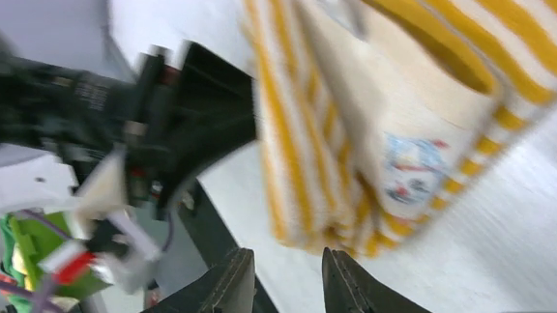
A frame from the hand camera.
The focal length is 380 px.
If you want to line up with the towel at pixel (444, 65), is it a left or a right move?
right
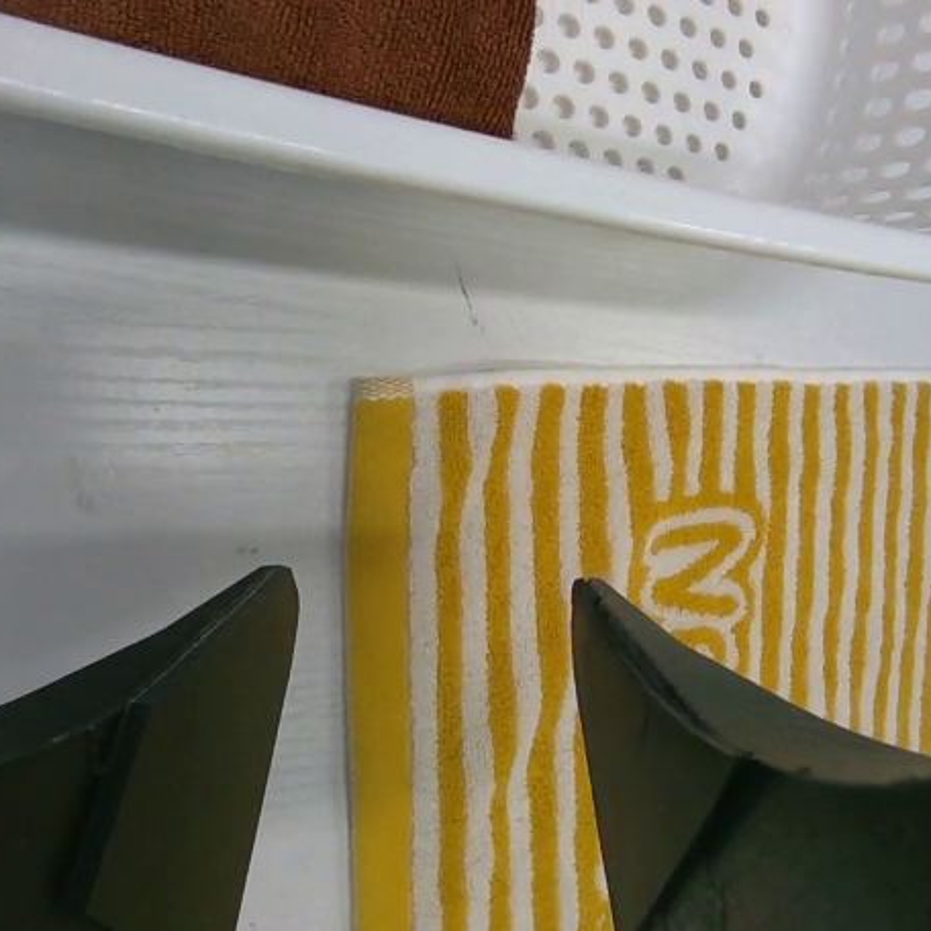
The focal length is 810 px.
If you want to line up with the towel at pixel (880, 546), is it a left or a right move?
right
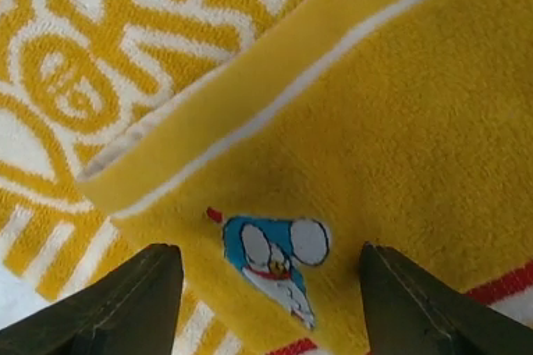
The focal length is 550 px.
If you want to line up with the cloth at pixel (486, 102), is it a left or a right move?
right
